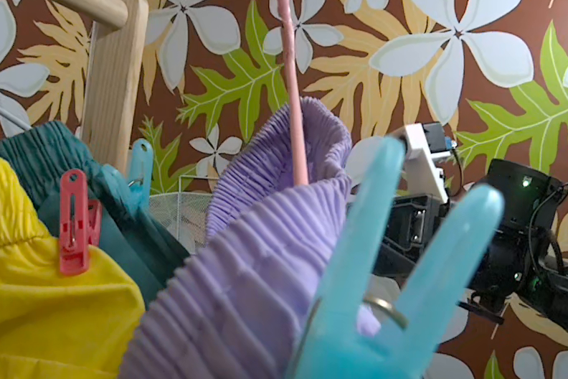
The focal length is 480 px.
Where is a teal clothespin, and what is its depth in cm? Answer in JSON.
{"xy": [143, 154], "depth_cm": 27.7}
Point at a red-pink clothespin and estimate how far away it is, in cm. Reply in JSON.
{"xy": [80, 214], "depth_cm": 24.6}
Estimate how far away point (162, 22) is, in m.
0.914
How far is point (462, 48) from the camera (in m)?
0.794
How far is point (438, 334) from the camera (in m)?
0.086
